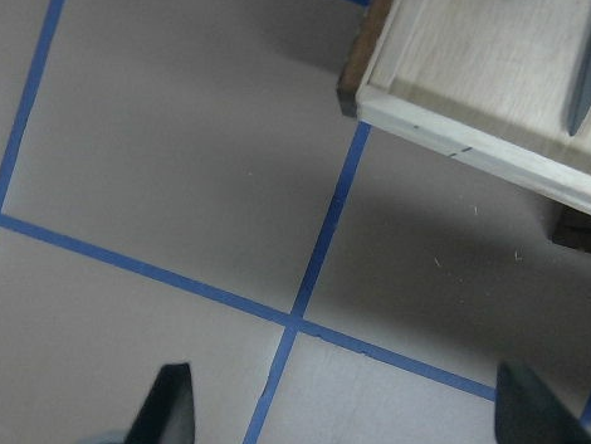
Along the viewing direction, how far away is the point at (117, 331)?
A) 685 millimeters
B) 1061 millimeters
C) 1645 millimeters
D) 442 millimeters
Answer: D
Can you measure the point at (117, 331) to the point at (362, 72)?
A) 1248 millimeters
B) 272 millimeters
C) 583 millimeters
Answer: B
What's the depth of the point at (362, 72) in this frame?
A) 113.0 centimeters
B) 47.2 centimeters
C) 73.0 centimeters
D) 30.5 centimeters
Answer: D
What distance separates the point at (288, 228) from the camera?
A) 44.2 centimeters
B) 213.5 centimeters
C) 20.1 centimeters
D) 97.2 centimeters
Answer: A
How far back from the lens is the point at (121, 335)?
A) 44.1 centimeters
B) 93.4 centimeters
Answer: A
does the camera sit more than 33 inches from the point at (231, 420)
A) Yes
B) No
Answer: B
